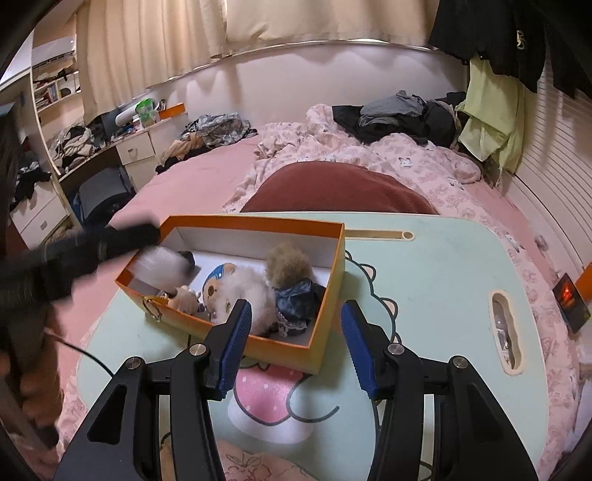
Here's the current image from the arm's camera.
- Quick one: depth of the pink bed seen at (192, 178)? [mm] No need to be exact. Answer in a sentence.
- Measured from the camera, the pink bed seen at (192, 178) is 977 millimeters away.
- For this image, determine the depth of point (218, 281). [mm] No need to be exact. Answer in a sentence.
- In camera coordinates, point (218, 281) has a depth of 220 millimeters.
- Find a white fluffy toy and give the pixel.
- (252, 292)
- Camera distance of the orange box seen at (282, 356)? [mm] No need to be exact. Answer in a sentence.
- Looking through the camera, the orange box seen at (282, 356) is about 152 millimeters away.
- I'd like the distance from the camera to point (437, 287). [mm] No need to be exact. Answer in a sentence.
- The camera sees point (437, 287) at a depth of 214 millimeters.
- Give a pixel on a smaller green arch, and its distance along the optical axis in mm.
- This image doesn't seem to have a smaller green arch in it.
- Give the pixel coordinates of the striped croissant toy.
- I can't tell, because I don't see any striped croissant toy.
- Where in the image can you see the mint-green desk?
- (426, 281)
